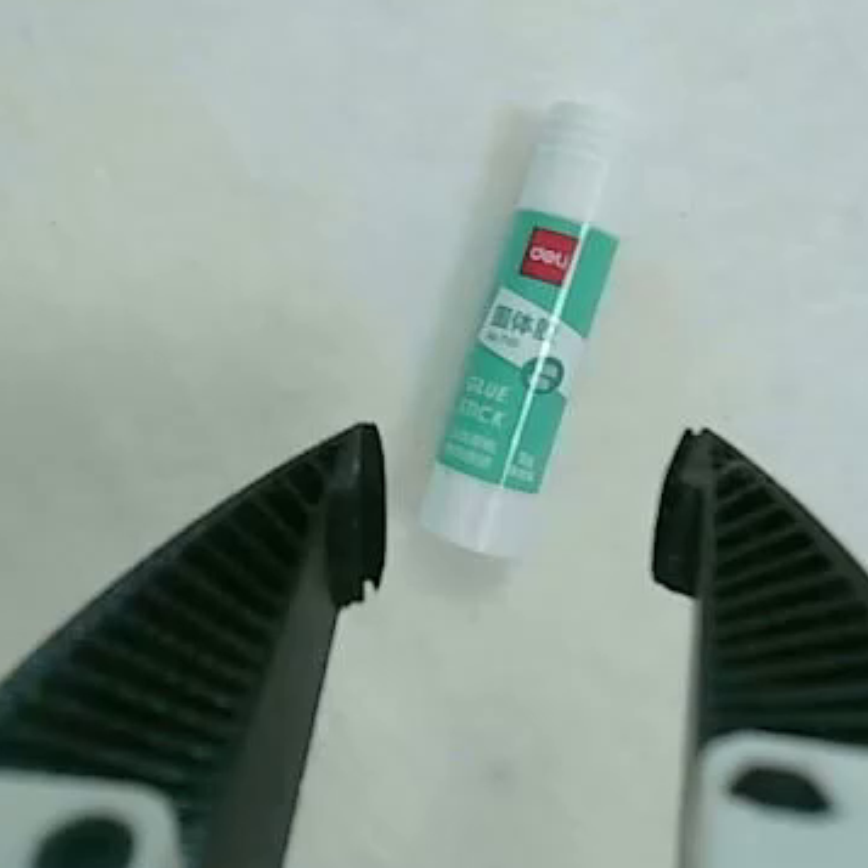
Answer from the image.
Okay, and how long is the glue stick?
8.7 centimeters
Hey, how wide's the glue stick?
2.0 centimeters
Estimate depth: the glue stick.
20.3 centimeters
